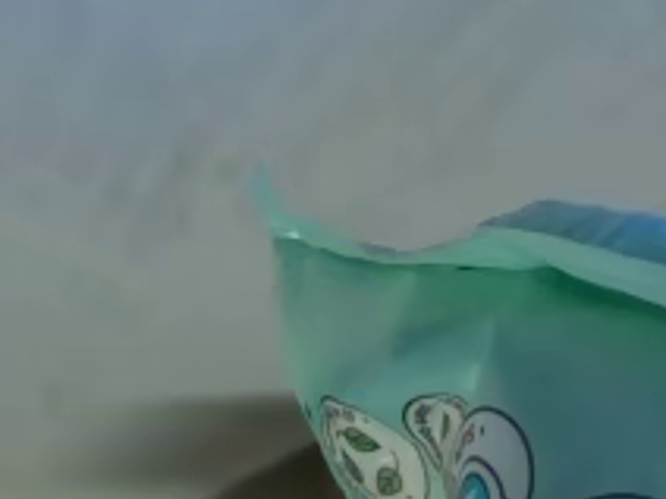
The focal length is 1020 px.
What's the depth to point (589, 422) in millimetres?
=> 72 millimetres
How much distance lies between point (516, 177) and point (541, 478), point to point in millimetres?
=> 208 millimetres
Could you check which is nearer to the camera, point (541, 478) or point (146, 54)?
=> point (541, 478)
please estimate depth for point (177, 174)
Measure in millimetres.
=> 290 millimetres
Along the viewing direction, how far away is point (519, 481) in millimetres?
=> 72 millimetres
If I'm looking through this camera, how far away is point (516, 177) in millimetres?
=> 273 millimetres
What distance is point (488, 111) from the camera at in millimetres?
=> 243 millimetres
